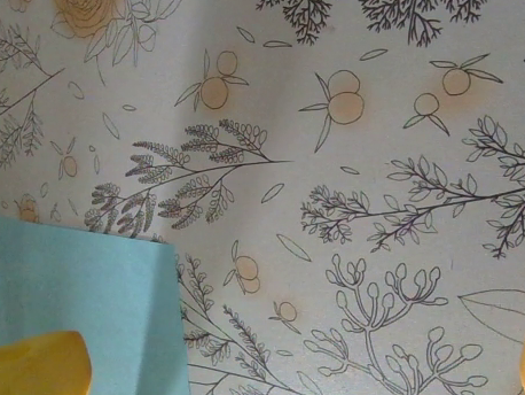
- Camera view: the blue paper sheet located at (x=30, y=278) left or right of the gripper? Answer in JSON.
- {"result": "left"}
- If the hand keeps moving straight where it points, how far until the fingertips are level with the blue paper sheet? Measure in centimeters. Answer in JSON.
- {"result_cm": 11.9}
